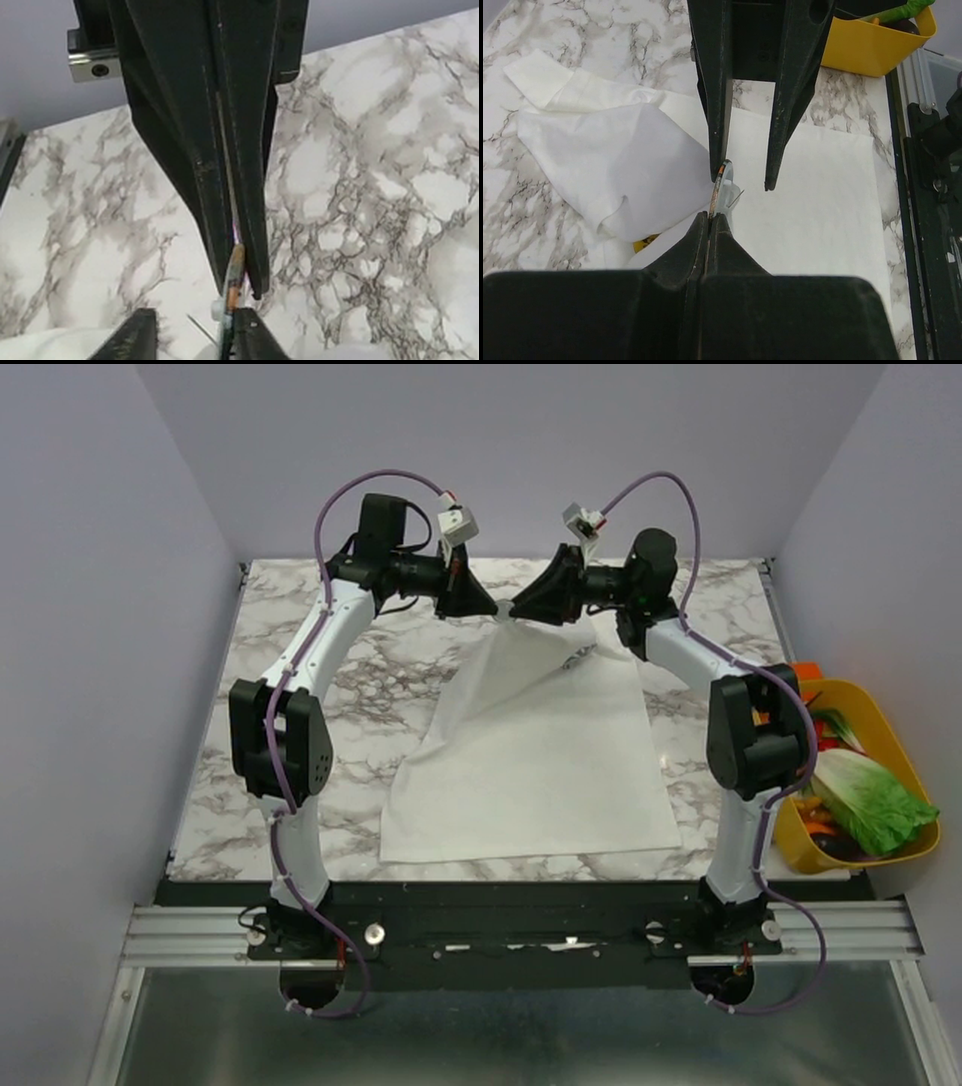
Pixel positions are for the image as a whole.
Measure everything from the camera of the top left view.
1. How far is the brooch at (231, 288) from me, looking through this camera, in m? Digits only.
0.163
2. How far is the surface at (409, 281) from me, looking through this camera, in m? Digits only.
0.444
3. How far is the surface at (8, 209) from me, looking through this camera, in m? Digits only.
0.666
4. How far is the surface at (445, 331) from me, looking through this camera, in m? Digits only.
0.404
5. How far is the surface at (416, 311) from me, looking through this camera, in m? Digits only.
0.422
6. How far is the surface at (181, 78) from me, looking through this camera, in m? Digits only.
0.155
